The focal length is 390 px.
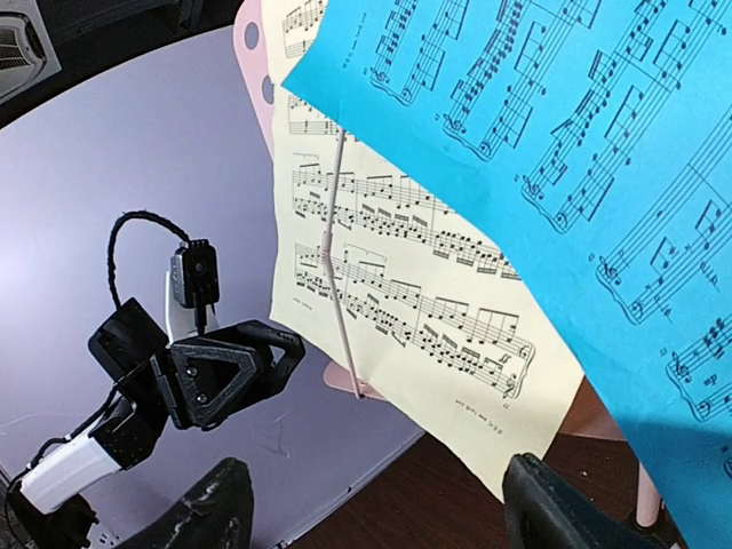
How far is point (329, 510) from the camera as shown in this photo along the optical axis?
27.33 inches

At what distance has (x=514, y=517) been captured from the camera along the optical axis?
3.19 inches

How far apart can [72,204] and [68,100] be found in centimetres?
18.2

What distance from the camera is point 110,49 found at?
1876mm

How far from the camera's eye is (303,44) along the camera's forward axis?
0.19m

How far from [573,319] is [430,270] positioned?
7.2 cm

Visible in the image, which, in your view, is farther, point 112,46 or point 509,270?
point 112,46

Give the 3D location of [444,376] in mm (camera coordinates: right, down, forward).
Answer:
(33, 48, 171)

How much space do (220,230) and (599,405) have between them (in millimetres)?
626

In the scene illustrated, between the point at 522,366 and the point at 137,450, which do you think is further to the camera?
the point at 137,450

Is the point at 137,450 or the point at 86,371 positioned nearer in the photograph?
the point at 137,450

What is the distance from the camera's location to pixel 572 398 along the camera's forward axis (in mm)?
120

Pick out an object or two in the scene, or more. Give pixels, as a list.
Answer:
- thin wire clip [334, 291]

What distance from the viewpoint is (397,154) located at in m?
0.15

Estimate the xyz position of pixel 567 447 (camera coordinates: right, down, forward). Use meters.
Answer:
(0.348, 0.311, 0.580)

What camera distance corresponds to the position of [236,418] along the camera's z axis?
654mm

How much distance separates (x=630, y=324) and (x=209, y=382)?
10.20 inches

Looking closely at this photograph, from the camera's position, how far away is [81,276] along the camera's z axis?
508mm
